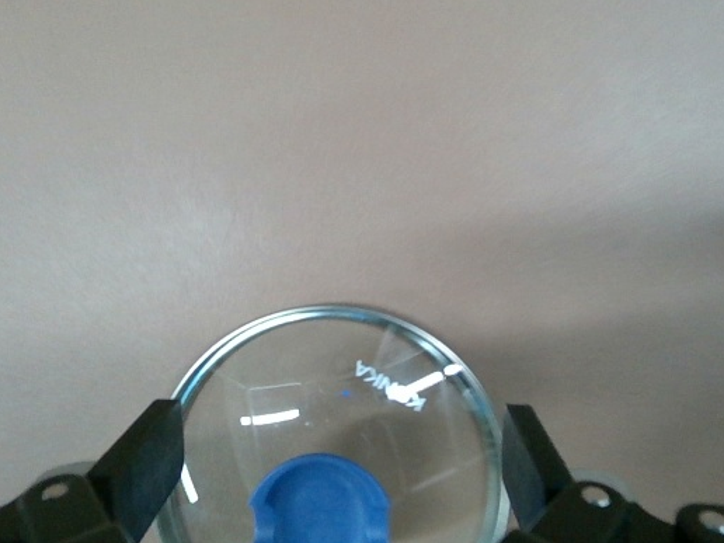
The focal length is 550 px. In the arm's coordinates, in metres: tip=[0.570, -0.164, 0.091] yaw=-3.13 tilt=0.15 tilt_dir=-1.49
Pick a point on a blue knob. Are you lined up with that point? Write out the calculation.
Blue knob: at (322, 508)
Going straight down, the gripper lands at: (359, 368)
Offset right in the picture ~ -0.015 m
Offset up in the picture ~ -0.046 m
Picture right, in the arm's axes = (cos(yaw), sin(yaw)) = (cos(-3.13), sin(-3.13)) = (-1.000, -0.012)
Picture up, in the arm's axes = (-sin(yaw), cos(yaw)) = (0.012, -1.000)
Move = offset right * picture right + offset up * picture up = -0.015 * (-1.000, -0.012) + (-0.046) * (0.012, -1.000) = (0.014, 0.046) m
Goal = tip + move = (0.570, -0.164) + (0.014, 0.046) = (0.584, -0.118) m
Length of the move = sqrt(0.014**2 + 0.046**2) = 0.048 m
Lined up (within 0.02 m)? 0.048 >= 0.02, so no
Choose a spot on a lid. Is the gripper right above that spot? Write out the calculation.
Lid: at (345, 393)
Going straight down, the gripper lands at: (359, 368)
Offset right in the picture ~ -0.007 m
Offset up in the picture ~ -0.012 m
Picture right, in the arm's axes = (cos(yaw), sin(yaw)) = (cos(-3.13), sin(-3.13)) = (-1.000, -0.012)
Picture up, in the arm's axes = (-sin(yaw), cos(yaw)) = (0.012, -1.000)
Move = offset right * picture right + offset up * picture up = -0.007 * (-1.000, -0.012) + (-0.012) * (0.012, -1.000) = (0.007, 0.012) m
Goal = tip + move = (0.570, -0.164) + (0.007, 0.012) = (0.577, -0.152) m
Length of the move = sqrt(0.007**2 + 0.012**2) = 0.014 m
Lined up (within 0.02 m)? 0.014 < 0.02, so yes
